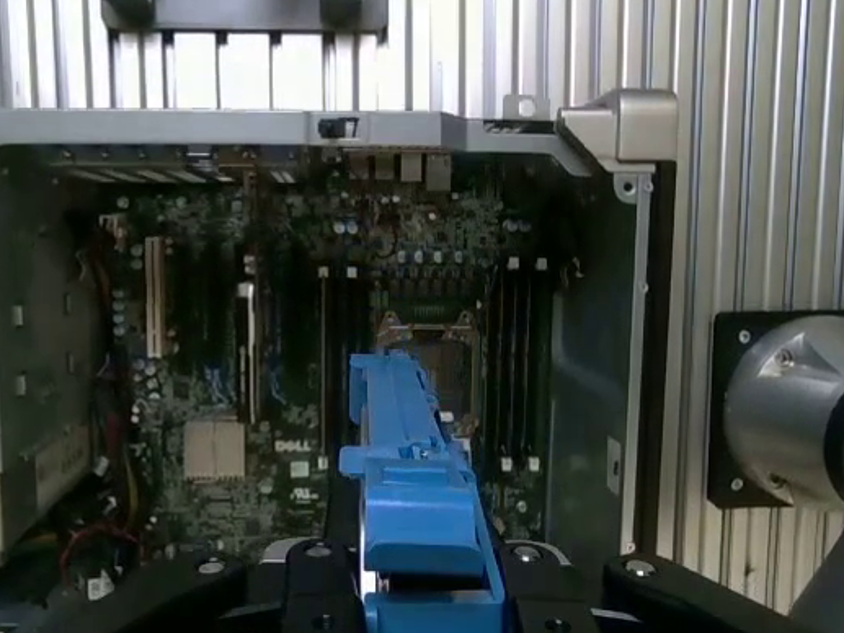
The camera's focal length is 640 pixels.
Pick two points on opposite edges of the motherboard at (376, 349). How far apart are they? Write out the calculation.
Real span ≈ 31.1 cm
Edges: (128, 364), (548, 339)
Span in the image = √((548 − 128)² + (364 − 339)²) = 421 px
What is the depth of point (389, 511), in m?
0.103
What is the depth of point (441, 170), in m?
0.434
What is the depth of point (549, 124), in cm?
33.0
